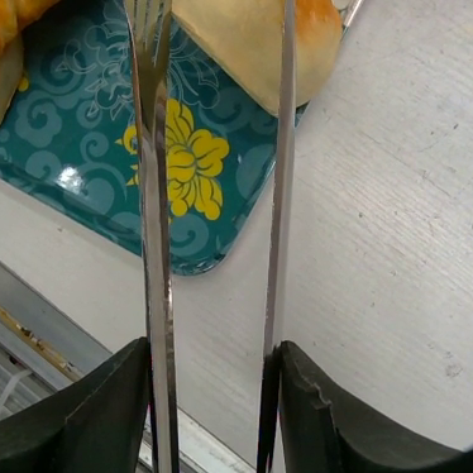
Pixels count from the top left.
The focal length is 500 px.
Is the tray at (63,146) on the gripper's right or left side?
left
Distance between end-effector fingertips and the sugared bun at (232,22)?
approximately 12.8cm
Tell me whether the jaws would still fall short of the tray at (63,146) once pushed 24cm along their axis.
nope
